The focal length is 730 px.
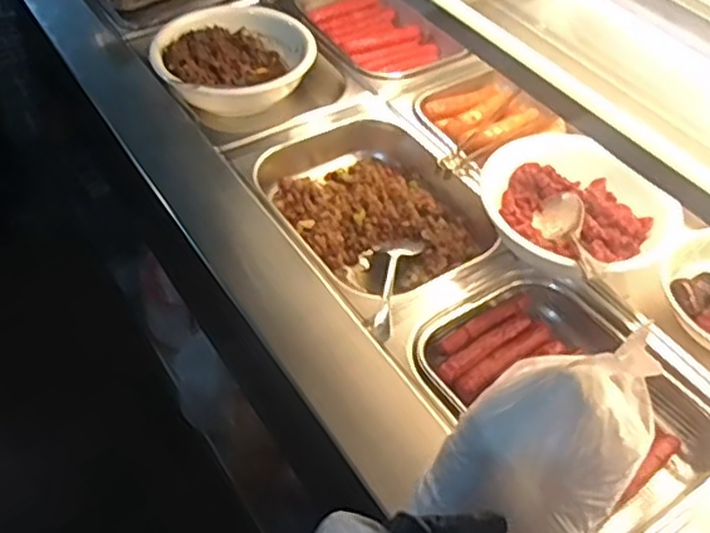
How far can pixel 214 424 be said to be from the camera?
1389 millimetres

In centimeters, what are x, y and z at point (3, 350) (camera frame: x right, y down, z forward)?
(-78.8, 18.7, 160.0)

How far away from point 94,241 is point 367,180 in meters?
0.944

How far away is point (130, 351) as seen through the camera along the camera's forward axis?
5.600ft

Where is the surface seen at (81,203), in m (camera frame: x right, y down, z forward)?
(-0.662, -0.153, 1.725)

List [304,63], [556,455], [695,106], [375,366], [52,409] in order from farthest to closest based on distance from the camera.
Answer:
[52,409], [304,63], [695,106], [375,366], [556,455]

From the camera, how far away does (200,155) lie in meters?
0.967

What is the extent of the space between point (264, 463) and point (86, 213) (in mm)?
809

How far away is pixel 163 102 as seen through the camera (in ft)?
3.401

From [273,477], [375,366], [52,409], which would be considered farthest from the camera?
[52,409]

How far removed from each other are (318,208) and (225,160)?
5.56 inches

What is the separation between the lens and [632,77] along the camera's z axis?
1.113 metres

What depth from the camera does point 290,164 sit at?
3.561ft

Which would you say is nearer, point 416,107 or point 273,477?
point 416,107

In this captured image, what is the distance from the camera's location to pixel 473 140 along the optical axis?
3.440 feet

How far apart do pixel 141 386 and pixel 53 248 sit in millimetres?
389

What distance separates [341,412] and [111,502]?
1.109m

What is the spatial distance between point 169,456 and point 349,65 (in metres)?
1.019

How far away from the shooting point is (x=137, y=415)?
1684mm

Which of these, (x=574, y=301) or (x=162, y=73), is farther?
(x=162, y=73)

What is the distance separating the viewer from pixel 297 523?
126.5cm

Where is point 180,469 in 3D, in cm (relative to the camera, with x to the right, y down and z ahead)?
(-40.5, 47.0, 167.7)
